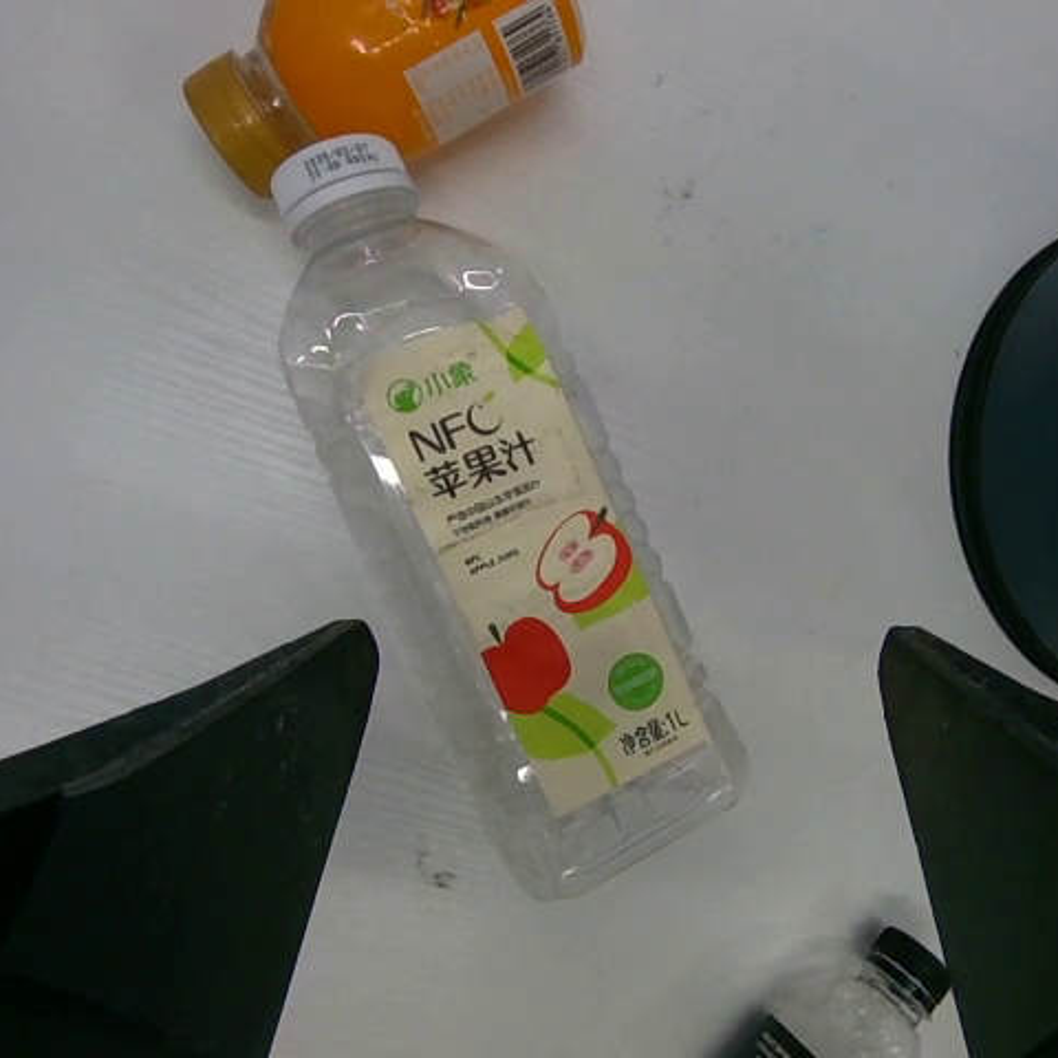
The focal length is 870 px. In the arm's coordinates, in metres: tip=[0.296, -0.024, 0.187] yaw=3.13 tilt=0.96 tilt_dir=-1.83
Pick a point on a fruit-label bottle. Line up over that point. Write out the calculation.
Fruit-label bottle: pixel (514, 596)
Spot straight below the gripper: (529, 614)
Offset right in the picture ≈ -0.004 m
Offset up in the picture ≈ 0.005 m
Picture right, in the arm's axes = (cos(yaw), sin(yaw)) = (cos(3.13), sin(3.13)) = (-1.000, 0.012)
Picture up, in the arm's axes = (-sin(yaw), cos(yaw)) = (-0.012, -1.000)
Move = offset right · picture right + offset up · picture up = -0.004 · (-1.000, 0.012) + 0.005 · (-0.012, -1.000) = (0.004, -0.005) m
New position = tip + move = (0.296, -0.024) + (0.004, -0.005) = (0.300, -0.029) m
Distance to move = √(0.004² + (-0.005)²) = 0.006 m
Already lined up (within 0.02 m)? 0.006 < 0.02, so yes
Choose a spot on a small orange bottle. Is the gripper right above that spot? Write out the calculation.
Small orange bottle: pixel (382, 67)
Spot straight below the gripper: (529, 614)
Offset right in the picture ≈ -0.041 m
Offset up in the picture ≈ 0.156 m
Picture right, in the arm's axes = (cos(yaw), sin(yaw)) = (cos(3.13), sin(3.13)) = (-1.000, 0.012)
Picture up, in the arm's axes = (-sin(yaw), cos(yaw)) = (-0.012, -1.000)
Move = offset right · picture right + offset up · picture up = -0.041 · (-1.000, 0.012) + 0.156 · (-0.012, -1.000) = (0.039, -0.156) m
New position = tip + move = (0.296, -0.024) + (0.039, -0.156) = (0.335, -0.180) m
Distance to move = √(0.039² + (-0.156)²) = 0.161 m
Lined up (within 0.02 m)? 0.161 ≥ 0.02, so no
